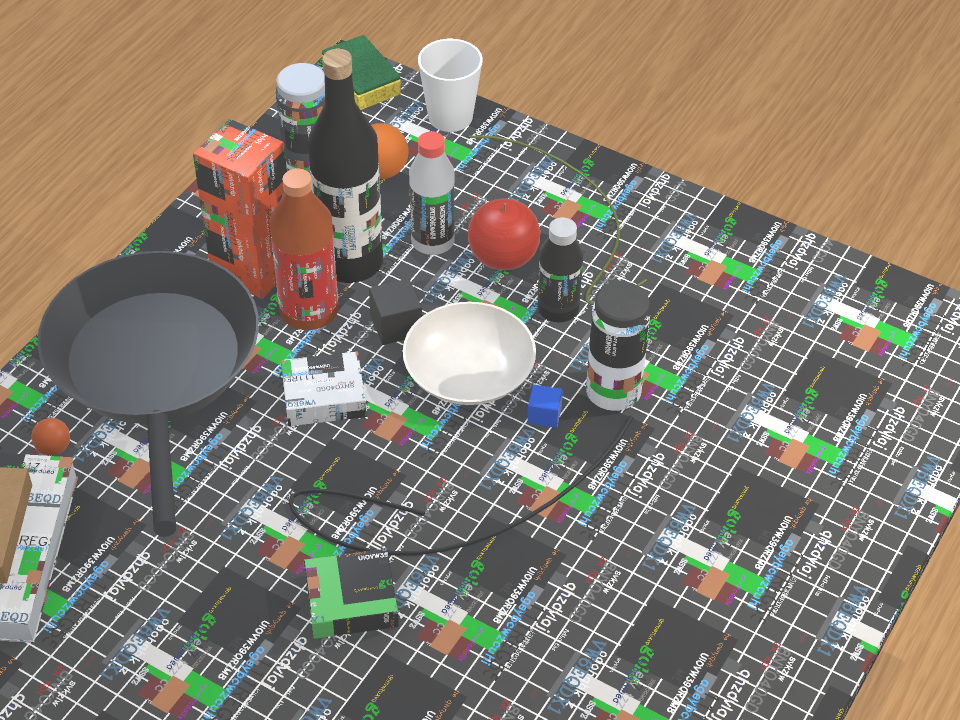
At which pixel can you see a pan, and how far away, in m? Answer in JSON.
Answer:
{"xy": [149, 346], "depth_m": 2.036}

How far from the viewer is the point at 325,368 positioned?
1984 mm

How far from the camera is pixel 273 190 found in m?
2.007

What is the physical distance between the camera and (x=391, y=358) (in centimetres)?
203.3

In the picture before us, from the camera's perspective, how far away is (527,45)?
3684 mm

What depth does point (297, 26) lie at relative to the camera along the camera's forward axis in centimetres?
371.8

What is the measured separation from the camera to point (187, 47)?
12.048 feet

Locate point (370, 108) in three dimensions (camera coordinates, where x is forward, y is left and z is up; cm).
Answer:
(230.5, 13.8, 31.7)

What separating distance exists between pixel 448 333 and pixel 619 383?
215 mm

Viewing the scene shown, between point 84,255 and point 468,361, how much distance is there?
1.458 m

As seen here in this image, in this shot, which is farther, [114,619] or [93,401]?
[93,401]

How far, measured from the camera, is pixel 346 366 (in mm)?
1986

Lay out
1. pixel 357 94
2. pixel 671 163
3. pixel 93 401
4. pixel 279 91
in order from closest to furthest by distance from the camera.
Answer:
1. pixel 93 401
2. pixel 279 91
3. pixel 357 94
4. pixel 671 163

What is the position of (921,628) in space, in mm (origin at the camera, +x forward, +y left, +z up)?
(2788, -672, -409)

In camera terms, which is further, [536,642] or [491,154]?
[491,154]

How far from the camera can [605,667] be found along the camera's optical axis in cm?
177.5

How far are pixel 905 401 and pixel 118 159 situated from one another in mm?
1903

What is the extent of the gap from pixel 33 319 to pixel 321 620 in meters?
1.579
